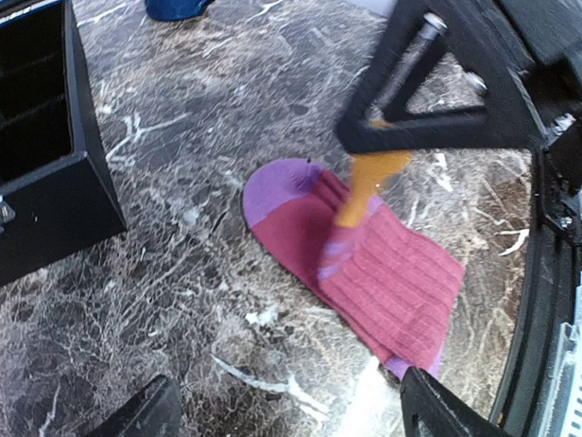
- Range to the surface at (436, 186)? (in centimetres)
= 25.2
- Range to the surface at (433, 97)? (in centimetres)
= 32.0
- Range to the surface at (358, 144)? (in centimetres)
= 12.6
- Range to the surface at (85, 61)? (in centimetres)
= 26.2
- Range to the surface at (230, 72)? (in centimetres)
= 28.3
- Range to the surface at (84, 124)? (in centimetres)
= 14.4
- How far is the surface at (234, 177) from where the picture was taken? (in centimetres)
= 22.5
